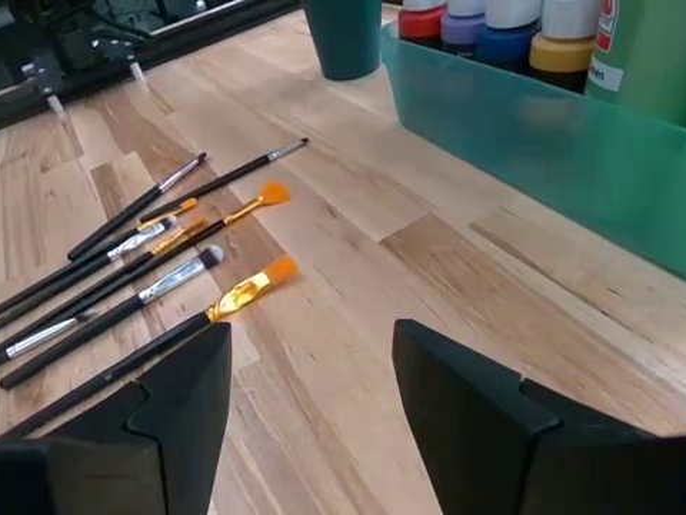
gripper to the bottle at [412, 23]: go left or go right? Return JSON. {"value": "right"}
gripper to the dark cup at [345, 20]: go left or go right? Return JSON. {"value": "right"}
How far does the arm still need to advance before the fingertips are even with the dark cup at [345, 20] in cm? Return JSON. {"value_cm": 34.2}
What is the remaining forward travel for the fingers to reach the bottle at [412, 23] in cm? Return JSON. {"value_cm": 23.0}
